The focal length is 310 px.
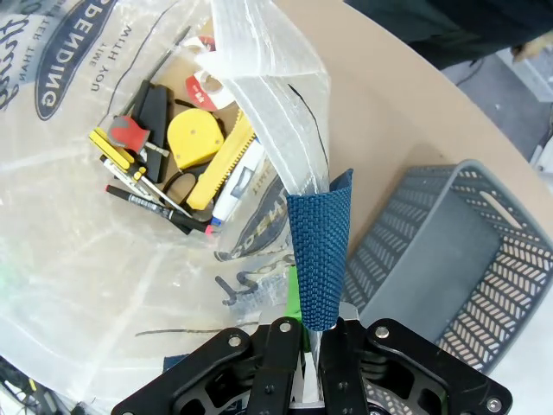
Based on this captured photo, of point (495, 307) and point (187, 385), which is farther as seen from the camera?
point (495, 307)

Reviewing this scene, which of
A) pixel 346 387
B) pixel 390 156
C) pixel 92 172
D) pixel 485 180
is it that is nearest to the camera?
pixel 346 387

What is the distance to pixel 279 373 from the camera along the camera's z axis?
8.2 cm

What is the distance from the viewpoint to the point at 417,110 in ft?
1.175

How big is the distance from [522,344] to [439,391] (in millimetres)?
588

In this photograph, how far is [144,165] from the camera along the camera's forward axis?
32.3cm

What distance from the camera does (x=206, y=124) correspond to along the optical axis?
321 millimetres

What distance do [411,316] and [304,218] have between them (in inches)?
15.96

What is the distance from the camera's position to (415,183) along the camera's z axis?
32.3cm

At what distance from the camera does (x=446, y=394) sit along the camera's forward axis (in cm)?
6.7

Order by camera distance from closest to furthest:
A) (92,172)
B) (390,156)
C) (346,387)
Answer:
(346,387), (92,172), (390,156)

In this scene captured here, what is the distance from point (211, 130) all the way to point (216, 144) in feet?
0.053

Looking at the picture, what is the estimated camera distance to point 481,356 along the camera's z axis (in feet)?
1.028

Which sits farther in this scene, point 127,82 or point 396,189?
point 396,189

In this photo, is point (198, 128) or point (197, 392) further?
point (198, 128)

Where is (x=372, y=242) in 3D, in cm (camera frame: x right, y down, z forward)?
(11.0, 3.4, 34.6)

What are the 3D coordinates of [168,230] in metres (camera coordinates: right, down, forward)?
(-0.126, 0.020, 0.345)

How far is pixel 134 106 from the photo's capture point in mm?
319

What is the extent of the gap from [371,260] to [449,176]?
4.81 inches

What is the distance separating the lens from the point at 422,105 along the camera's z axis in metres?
0.357

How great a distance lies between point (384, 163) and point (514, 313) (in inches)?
10.32

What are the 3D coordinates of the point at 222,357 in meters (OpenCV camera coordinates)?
(-0.017, 0.045, 0.090)

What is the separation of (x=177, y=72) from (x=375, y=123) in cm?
25.2
